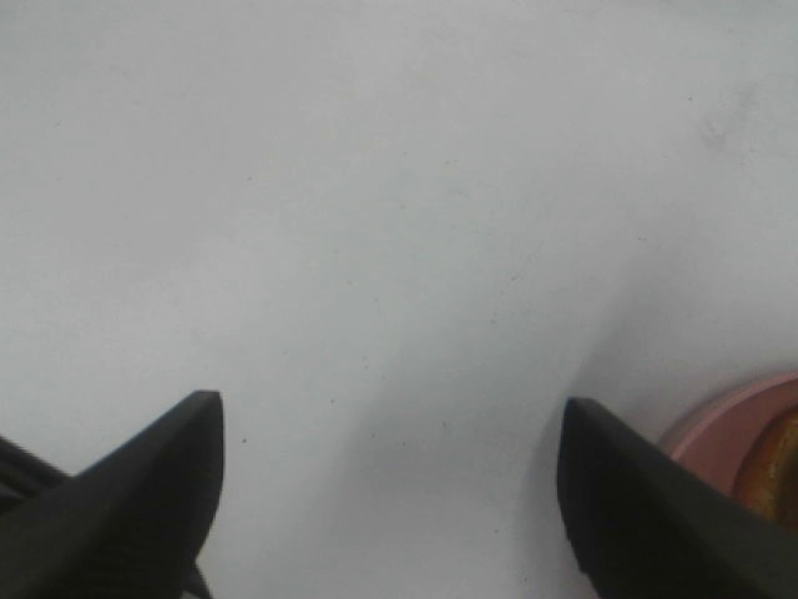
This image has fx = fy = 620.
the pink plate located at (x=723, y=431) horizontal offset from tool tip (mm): 137 right
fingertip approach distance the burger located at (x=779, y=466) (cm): 10.0
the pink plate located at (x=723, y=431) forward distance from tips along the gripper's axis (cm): 11.6
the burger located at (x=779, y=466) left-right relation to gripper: right
